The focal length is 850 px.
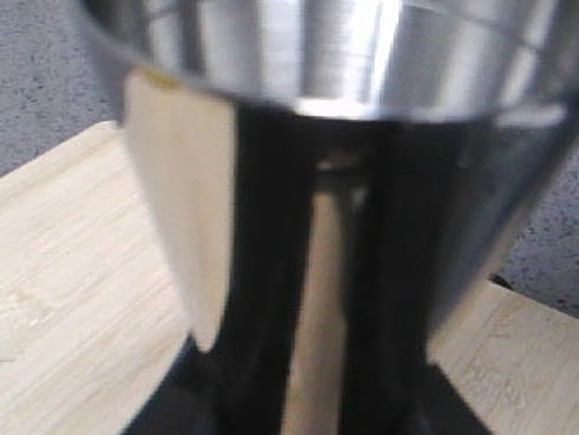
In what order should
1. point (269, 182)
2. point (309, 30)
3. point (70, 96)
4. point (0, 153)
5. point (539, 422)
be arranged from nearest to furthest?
point (269, 182) < point (309, 30) < point (539, 422) < point (0, 153) < point (70, 96)

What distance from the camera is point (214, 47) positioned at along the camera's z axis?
99mm

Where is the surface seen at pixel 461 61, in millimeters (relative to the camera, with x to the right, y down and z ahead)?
(21, -19, 104)

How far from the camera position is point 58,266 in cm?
30.4

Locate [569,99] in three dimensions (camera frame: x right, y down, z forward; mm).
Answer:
(22, -9, 65)

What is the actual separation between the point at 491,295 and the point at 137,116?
9.46 inches

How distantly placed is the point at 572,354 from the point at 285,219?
0.752 feet

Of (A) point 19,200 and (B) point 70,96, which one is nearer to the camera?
(A) point 19,200

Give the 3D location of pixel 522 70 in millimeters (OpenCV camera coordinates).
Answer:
(27, -17, 99)

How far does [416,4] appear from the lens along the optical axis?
105 mm

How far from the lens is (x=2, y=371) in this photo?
0.267m

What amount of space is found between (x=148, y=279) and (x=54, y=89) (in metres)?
0.179

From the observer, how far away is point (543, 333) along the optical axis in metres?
0.278

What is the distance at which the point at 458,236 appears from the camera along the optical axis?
0.222 ft

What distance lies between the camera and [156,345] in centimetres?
27.4

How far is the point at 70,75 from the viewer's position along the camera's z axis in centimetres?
44.8

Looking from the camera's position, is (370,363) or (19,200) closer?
(370,363)

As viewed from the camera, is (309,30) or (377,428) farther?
(309,30)

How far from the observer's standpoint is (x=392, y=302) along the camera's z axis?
0.233 feet

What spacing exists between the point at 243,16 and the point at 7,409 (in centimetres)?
19.0

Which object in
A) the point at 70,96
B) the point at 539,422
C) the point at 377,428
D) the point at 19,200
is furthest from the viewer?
the point at 70,96

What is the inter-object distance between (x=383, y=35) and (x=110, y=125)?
0.285 metres
